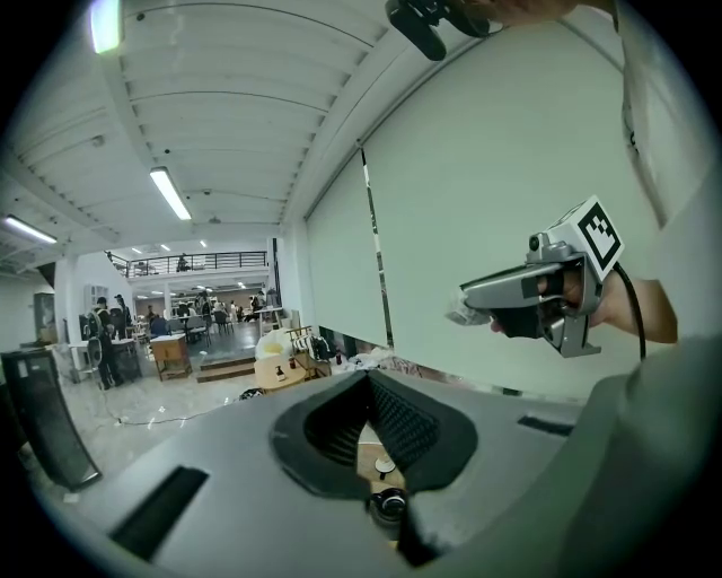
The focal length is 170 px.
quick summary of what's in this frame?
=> A fisheye view over a grey gripper with black textured jaws, with a hand holding another gripper-like device on the right and a large white-ceilinged hall with people and furniture in the background.
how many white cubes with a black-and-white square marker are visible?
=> Just one.
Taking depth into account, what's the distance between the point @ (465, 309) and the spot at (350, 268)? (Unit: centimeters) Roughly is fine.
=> 153
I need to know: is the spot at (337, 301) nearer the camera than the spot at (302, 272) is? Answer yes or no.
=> Yes.
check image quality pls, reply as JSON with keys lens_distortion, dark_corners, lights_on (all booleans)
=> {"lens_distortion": true, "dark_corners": true, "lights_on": true}
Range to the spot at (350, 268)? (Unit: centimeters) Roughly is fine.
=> 167
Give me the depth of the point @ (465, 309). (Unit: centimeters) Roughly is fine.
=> 18
